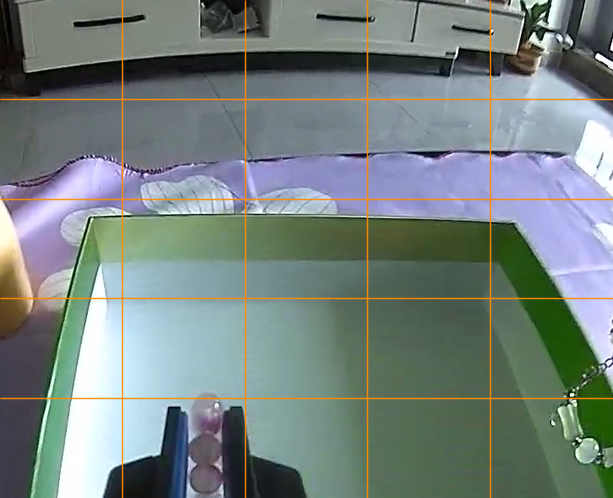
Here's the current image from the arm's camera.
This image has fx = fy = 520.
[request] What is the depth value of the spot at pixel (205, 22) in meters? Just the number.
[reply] 1.67
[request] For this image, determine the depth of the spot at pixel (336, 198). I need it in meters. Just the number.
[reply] 0.46
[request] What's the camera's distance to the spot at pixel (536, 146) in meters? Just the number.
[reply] 1.76
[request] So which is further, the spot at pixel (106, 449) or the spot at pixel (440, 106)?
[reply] spot at pixel (440, 106)
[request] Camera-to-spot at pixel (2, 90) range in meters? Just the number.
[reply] 1.57
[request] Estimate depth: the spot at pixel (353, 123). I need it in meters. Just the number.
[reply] 1.62
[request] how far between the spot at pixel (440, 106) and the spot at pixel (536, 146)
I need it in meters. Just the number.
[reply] 0.39
